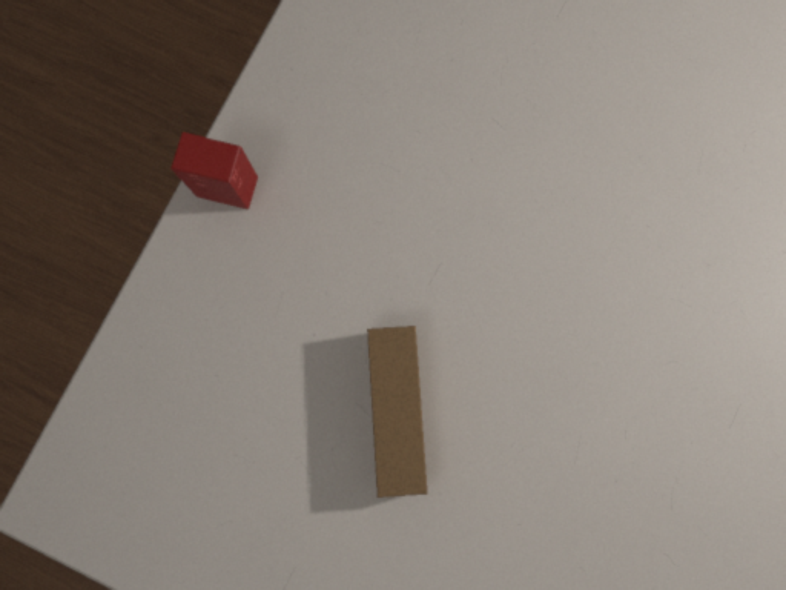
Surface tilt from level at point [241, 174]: 90°
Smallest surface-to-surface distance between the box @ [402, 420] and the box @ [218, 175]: 10.5 centimeters
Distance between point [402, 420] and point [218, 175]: 16.5 centimeters
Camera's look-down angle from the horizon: 81°
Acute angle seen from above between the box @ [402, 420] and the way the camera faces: 8°
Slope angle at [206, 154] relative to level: 0°
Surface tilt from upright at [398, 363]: 90°
